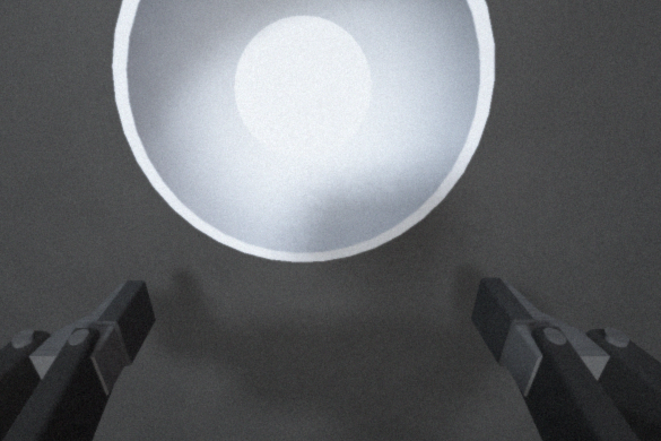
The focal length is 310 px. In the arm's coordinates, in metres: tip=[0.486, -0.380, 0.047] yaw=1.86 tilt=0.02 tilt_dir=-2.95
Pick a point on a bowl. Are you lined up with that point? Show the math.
Bowl: at (303, 72)
Where the gripper would land: (309, 254)
Gap right in the picture ≈ 0.000 m
Gap up in the picture ≈ 0.072 m
Picture right, in the arm's axes = (cos(yaw), sin(yaw)) = (cos(1.86), sin(1.86)) = (-0.285, 0.958)
Picture up, in the arm's axes = (-sin(yaw), cos(yaw)) = (-0.958, -0.285)
Move = gap right × picture right + gap up × picture up = 0.000 × (-0.285, 0.958) + 0.072 × (-0.958, -0.285) = (-0.069, -0.021) m
Goal = tip + move = (0.486, -0.380) + (-0.069, -0.021) = (0.417, -0.401) m
Length of the move = √((-0.069)² + (-0.021)²) = 0.072 m
Lined up (within 0.02 m)? 0.072 ≥ 0.02, so no
